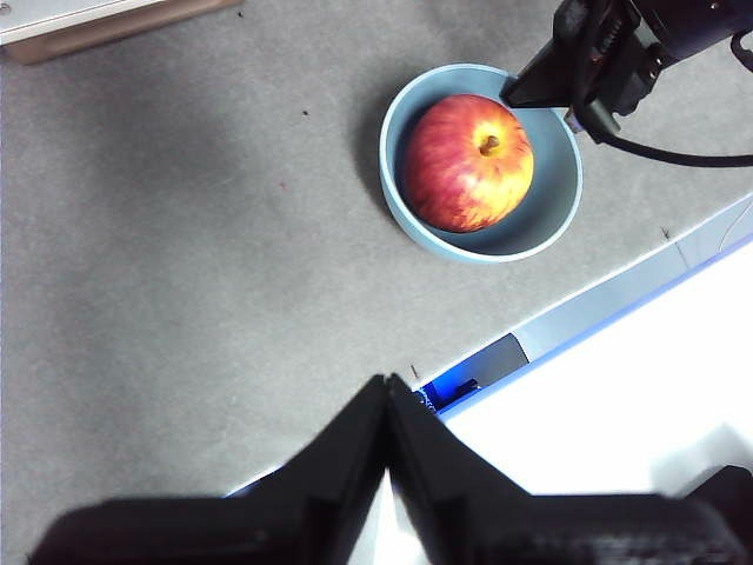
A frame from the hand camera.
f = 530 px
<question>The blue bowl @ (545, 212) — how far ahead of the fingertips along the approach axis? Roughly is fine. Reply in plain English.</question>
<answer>Around 20 centimeters forward.</answer>
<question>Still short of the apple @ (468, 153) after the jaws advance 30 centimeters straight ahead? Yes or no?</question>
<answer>No</answer>
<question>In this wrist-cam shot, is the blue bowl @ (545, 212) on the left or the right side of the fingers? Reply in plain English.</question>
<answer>Looks like right.</answer>
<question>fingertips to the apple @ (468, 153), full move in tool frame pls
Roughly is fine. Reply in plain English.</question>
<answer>Go 4 centimeters right, 4 centimeters up and 19 centimeters forward.</answer>
